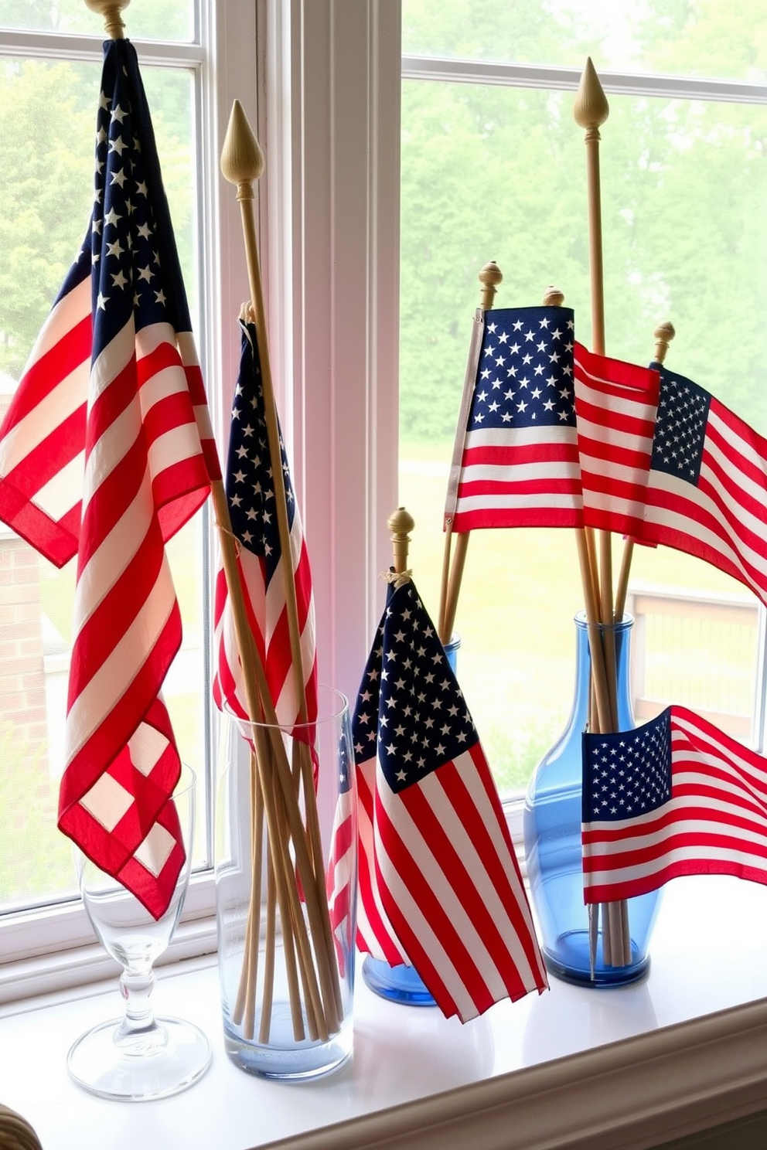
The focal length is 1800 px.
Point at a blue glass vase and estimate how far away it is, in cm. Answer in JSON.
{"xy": [403, 977], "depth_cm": 123.8}
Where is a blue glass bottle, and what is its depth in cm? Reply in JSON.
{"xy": [566, 841], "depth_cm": 124.2}
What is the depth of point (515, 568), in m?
1.385
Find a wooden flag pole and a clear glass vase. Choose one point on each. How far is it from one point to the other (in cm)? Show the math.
Wooden flag pole: at (242, 176), depth: about 105.7 cm
Clear glass vase: at (288, 893), depth: about 110.1 cm
Offset in the image plane: about 43.0 cm
Depth offset = 110.1 - 105.7 = 4.4 cm
Straight-line distance = sqrt(offset in the image plane^2 + depth offset^2) = sqrt(43.0^2 + 4.4^2) = 43.2 cm
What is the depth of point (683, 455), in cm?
117.9
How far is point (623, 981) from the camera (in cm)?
125.3
